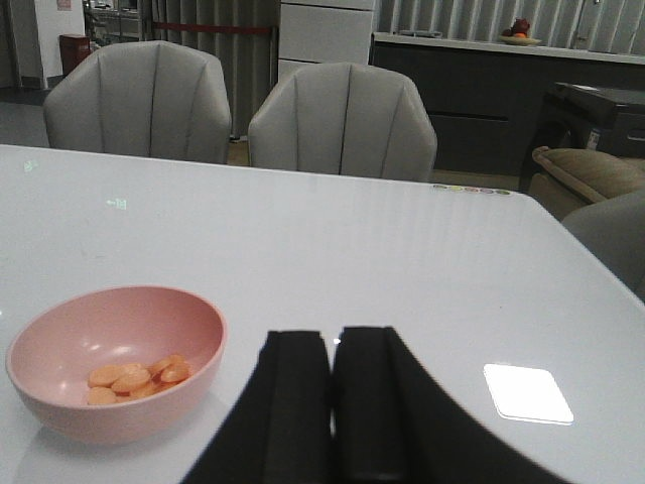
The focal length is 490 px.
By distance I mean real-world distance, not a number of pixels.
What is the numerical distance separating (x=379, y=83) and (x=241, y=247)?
0.79 m

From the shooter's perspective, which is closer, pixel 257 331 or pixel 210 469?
pixel 210 469

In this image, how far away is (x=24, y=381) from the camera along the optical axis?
0.31 meters

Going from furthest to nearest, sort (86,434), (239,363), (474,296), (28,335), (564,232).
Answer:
(564,232)
(474,296)
(239,363)
(28,335)
(86,434)

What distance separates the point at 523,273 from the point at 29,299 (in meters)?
0.53

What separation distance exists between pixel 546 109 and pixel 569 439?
1.82 meters

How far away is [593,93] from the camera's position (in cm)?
168.3

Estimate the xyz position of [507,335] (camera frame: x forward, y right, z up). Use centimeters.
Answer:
(47.5, 17.9, -10.0)

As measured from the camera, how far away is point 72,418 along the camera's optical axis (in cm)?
29.0

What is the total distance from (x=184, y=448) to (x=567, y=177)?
1.35 m

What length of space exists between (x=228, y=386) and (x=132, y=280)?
19.6 cm

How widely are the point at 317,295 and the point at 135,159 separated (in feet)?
1.80

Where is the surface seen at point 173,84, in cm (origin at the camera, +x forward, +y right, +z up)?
(128.9, -37.6, 37.8)

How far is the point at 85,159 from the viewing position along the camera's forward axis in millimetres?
875

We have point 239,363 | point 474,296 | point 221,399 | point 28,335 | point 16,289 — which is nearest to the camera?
point 28,335

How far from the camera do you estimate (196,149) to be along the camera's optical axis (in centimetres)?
127.4

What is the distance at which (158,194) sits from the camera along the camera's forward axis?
0.75m

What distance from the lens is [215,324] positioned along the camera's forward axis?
1.199 feet

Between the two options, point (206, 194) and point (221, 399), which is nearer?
point (221, 399)

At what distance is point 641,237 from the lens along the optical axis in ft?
2.21

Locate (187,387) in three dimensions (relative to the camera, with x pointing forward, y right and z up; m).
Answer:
(0.305, -0.080, -0.096)

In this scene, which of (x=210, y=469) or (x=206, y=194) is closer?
(x=210, y=469)

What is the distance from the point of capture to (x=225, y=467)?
70mm
